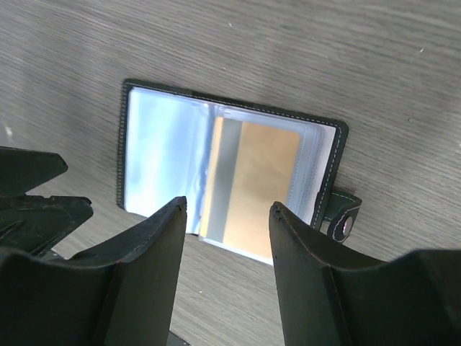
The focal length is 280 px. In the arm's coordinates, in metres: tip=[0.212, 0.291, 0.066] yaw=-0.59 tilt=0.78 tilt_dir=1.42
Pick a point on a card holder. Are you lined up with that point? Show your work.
Card holder: at (238, 156)
Going straight down, the gripper lands at: (249, 190)
Gap right in the image: about -0.008 m
Gap up in the image: about 0.022 m
Image right, in the arm's axes = (cos(yaw), sin(yaw)) = (cos(-0.59), sin(-0.59)) = (0.831, -0.556)
Image up, in the arm's axes = (-sin(yaw), cos(yaw)) = (0.556, 0.831)
Move = gap right * image right + gap up * image up = -0.008 * (0.831, -0.556) + 0.022 * (0.556, 0.831) = (0.006, 0.023) m
New position = tip + move = (0.212, 0.291) + (0.006, 0.023) = (0.218, 0.314) m
Length of the move = sqrt(0.006^2 + 0.023^2) = 0.024 m
Lined up (within 0.02 m)? 0.024 >= 0.02, so no
